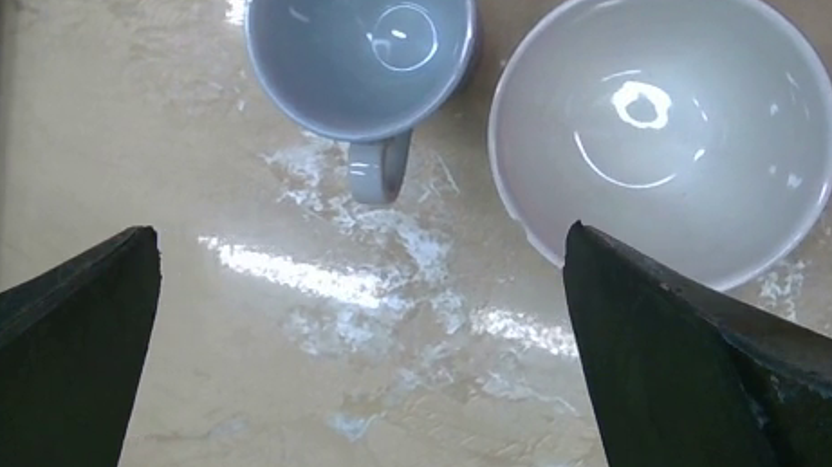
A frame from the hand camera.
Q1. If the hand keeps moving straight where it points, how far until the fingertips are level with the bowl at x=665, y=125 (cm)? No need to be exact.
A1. Still 12 cm.

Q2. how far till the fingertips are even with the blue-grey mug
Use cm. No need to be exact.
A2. Looks like 16 cm.

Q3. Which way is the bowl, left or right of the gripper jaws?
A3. Easy: right.

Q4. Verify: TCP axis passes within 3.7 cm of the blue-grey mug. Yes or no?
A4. No

